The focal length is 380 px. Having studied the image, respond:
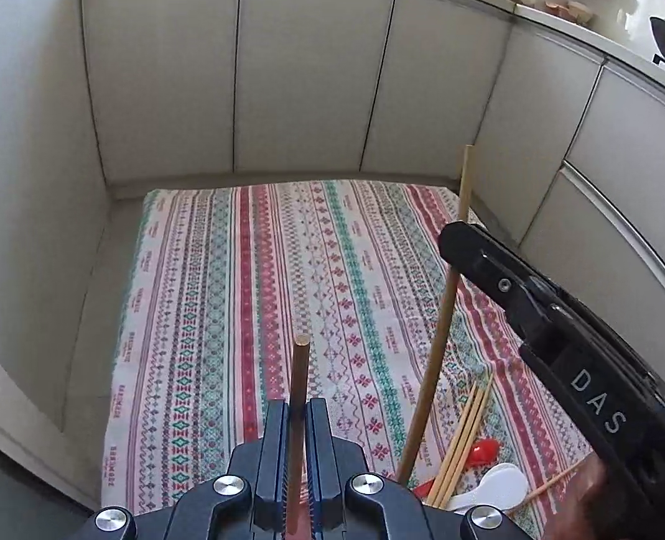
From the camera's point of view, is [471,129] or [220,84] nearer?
[220,84]

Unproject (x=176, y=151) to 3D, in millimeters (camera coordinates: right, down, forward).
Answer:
(-442, -354, 1015)

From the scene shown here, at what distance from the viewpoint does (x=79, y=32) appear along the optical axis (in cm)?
66.3

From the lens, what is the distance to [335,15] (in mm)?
850

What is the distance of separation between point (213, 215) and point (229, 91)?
546mm

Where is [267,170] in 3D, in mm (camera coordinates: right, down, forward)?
(-194, -309, 1144)

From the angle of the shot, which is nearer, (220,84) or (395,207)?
(395,207)

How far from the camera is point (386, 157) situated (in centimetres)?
121.7

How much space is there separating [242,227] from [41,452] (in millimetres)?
414

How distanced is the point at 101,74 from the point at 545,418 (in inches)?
46.34

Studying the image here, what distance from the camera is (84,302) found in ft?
2.598

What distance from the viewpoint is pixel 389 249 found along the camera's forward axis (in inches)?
23.02

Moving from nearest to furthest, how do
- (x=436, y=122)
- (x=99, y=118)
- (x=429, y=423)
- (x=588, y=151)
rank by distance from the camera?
(x=429, y=423) → (x=588, y=151) → (x=99, y=118) → (x=436, y=122)

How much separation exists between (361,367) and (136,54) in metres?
0.923

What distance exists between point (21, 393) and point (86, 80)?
0.869 meters

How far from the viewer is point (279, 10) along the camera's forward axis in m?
0.808

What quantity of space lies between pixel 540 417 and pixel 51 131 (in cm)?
98.5

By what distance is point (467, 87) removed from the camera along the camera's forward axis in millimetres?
1083

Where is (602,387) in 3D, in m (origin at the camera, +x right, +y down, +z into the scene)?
(0.068, 0.027, 0.075)

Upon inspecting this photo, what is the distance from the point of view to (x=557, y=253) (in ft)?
3.079

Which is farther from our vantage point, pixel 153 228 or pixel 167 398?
pixel 153 228

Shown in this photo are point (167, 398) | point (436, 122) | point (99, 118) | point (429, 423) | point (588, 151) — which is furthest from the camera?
point (436, 122)

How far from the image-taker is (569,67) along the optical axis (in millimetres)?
776
